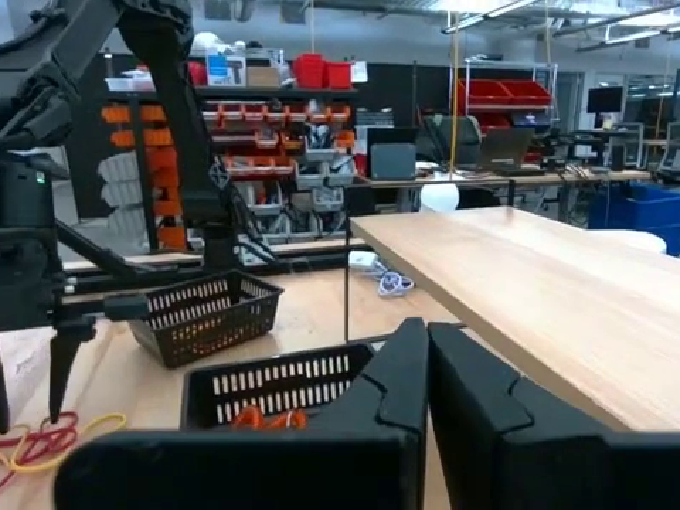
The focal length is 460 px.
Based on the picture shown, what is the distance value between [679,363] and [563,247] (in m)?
0.18

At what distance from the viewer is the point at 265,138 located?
86.97 inches

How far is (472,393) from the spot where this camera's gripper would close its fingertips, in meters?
0.04

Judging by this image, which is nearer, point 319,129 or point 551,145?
point 319,129

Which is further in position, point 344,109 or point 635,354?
point 344,109

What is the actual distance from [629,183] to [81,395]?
124.77 inches

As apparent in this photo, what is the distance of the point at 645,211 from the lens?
260.1 centimetres

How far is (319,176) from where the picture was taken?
221.9 centimetres

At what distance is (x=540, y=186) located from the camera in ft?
7.88

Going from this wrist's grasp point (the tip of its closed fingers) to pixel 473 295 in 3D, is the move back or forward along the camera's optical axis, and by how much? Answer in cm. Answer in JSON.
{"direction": "forward", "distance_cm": 15.5}

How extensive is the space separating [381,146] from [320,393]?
6.428 ft

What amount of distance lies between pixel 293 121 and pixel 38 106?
74.25 inches

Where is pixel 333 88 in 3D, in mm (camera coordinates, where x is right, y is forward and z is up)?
(-27, 2199, 793)

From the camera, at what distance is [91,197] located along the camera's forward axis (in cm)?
338.0

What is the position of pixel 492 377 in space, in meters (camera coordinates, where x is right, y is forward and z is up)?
(0.024, 0.072, -0.020)

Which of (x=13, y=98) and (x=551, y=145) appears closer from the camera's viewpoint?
(x=13, y=98)

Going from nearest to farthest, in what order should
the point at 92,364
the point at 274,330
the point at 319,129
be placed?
the point at 92,364, the point at 274,330, the point at 319,129

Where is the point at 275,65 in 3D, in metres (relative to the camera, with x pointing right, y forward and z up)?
(-0.295, 2.159, 0.877)

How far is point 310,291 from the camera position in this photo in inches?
26.74

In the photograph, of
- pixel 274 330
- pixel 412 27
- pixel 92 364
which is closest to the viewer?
pixel 92 364

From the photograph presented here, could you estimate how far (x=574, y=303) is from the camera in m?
0.24

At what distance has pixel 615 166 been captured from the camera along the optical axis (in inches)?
107.94

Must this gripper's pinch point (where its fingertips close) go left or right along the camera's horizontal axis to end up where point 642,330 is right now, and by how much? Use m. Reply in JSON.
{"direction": "right", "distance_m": 0.126}

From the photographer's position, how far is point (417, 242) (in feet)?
1.23

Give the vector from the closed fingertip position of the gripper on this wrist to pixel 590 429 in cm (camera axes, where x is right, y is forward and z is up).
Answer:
(1.2, -5.2, -0.3)

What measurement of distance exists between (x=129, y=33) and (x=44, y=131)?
0.860ft

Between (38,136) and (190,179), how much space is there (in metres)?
0.31
